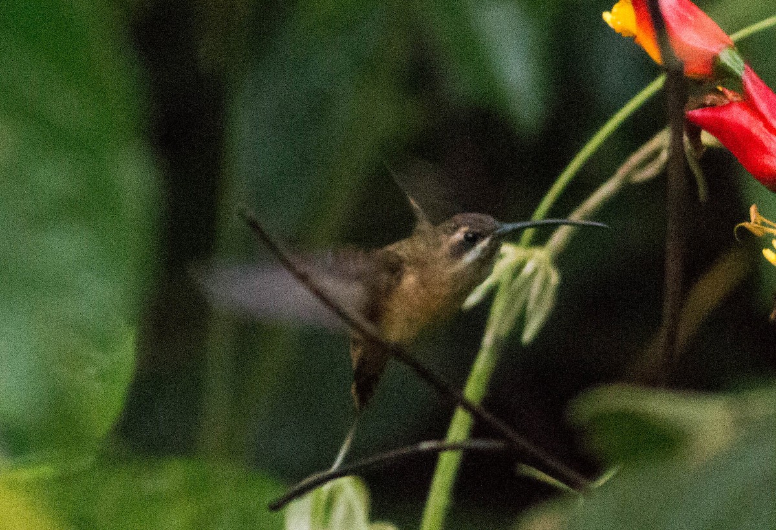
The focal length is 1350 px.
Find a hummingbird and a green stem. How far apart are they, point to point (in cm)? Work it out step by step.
Hummingbird: pixel (377, 285), depth ≈ 38.9 cm
Green stem: pixel (590, 153), depth ≈ 39.5 cm
Offset across the image ≈ 7.3 cm
Depth offset = 39.5 − 38.9 = 0.6 cm
Straight-line distance = √(offset across the image² + depth offset²) = √(7.3² + 0.6²) = 7.3 cm
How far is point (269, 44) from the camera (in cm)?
51.9
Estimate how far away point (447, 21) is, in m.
0.458
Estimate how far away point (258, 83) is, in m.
0.521
